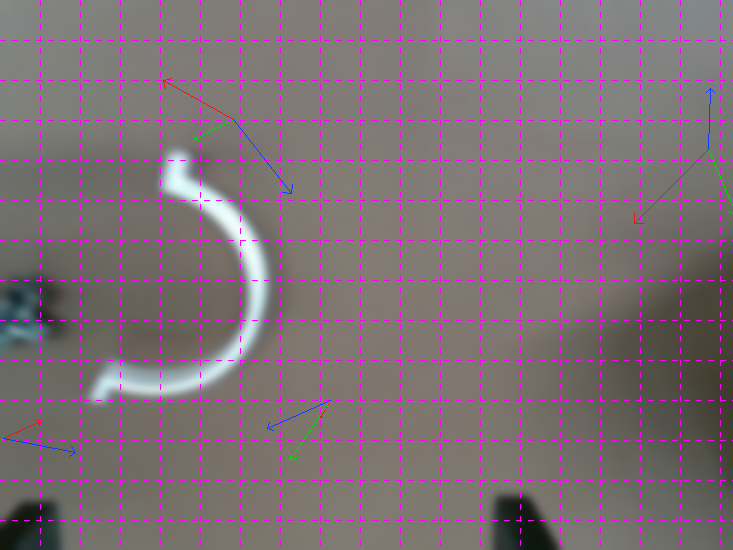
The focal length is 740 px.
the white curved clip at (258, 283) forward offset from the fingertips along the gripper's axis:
357 mm
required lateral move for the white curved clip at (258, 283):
left
